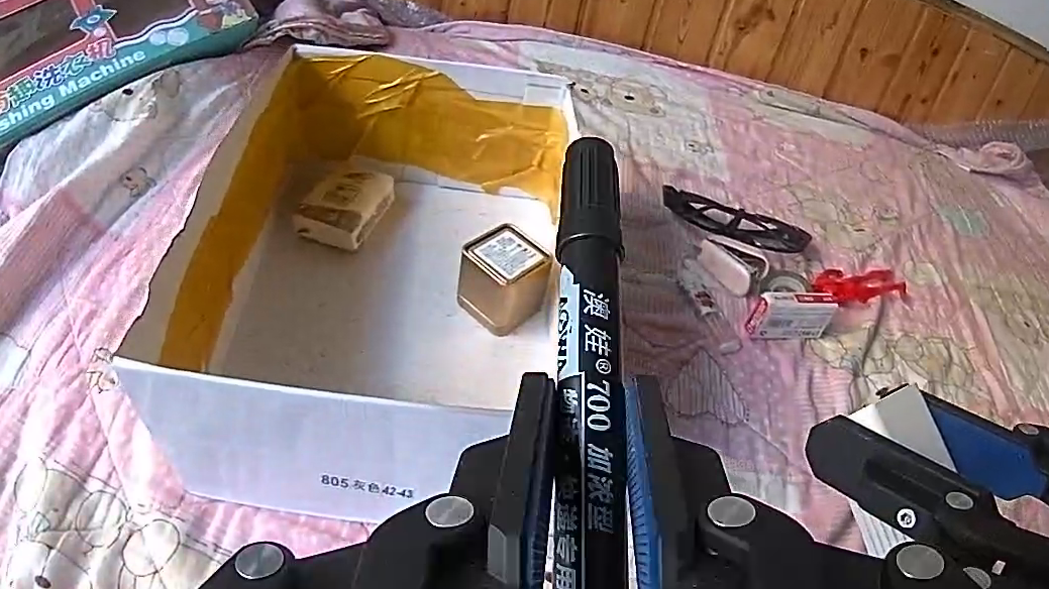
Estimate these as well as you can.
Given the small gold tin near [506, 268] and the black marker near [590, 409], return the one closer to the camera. black marker
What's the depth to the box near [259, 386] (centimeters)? 21.6
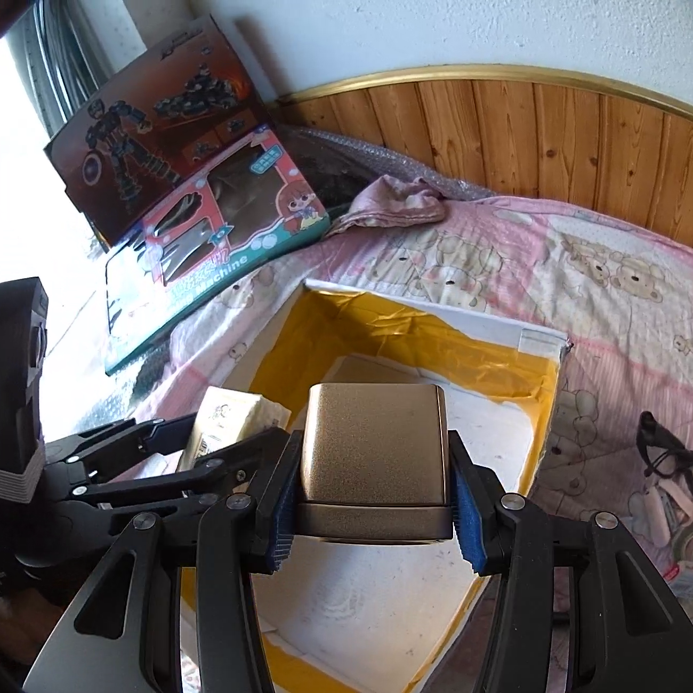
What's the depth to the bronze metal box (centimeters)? 9.9
